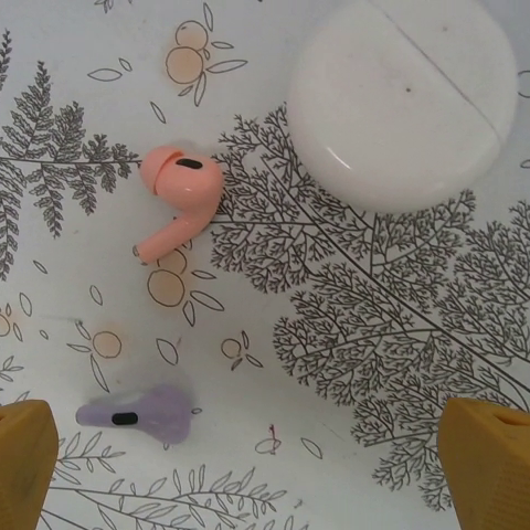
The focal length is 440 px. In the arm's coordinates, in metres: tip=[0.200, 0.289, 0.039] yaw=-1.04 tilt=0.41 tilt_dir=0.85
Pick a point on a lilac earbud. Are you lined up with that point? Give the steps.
Lilac earbud: pixel (159, 413)
Spot straight below the gripper: (260, 381)
Gap right in the image ≈ -0.027 m
Gap up in the image ≈ -0.006 m
Image right, in the arm's axes = (cos(yaw), sin(yaw)) = (cos(-1.04), sin(-1.04)) = (0.506, -0.862)
Image up, in the arm's axes = (-sin(yaw), cos(yaw)) = (0.862, 0.506)
Move = gap right · image right + gap up · image up = -0.027 · (0.506, -0.862) + (-0.006) · (0.862, 0.506) = (-0.019, 0.020) m
New position = tip + move = (0.200, 0.289) + (-0.019, 0.020) = (0.181, 0.309) m
Distance to move = √((-0.019)² + 0.020²) = 0.028 m
Lined up (within 0.02 m)? 0.028 ≥ 0.02, so no
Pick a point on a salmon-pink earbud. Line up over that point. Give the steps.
Salmon-pink earbud: pixel (186, 179)
Spot straight below the gripper: (260, 381)
Gap right in the image ≈ -0.016 m
Gap up in the image ≈ 0.054 m
Image right, in the arm's axes = (cos(yaw), sin(yaw)) = (cos(-1.04), sin(-1.04)) = (0.506, -0.862)
Image up, in the arm's axes = (-sin(yaw), cos(yaw)) = (0.862, 0.506)
Move = gap right · image right + gap up · image up = -0.016 · (0.506, -0.862) + 0.054 · (0.862, 0.506) = (0.038, 0.041) m
New position = tip + move = (0.200, 0.289) + (0.038, 0.041) = (0.238, 0.330) m
Distance to move = √(0.038² + 0.041²) = 0.056 m
Lined up already (within 0.02 m)? 0.056 ≥ 0.02, so no
